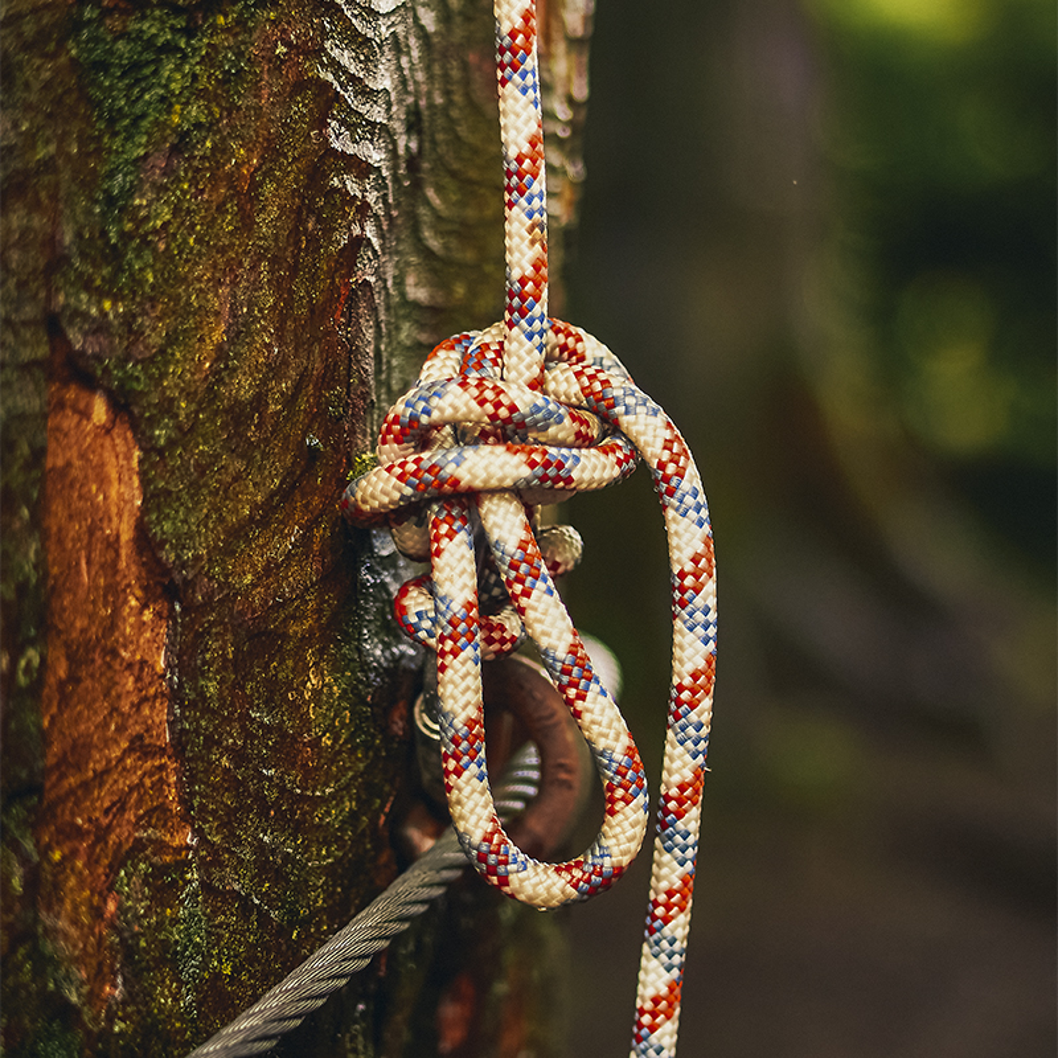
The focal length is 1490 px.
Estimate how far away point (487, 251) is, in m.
0.445
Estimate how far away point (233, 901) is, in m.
0.365
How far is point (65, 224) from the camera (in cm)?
34.9
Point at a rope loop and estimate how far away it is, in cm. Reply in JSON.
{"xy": [501, 491], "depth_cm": 37.2}
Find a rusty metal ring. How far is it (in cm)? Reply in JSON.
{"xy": [505, 733], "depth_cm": 43.3}
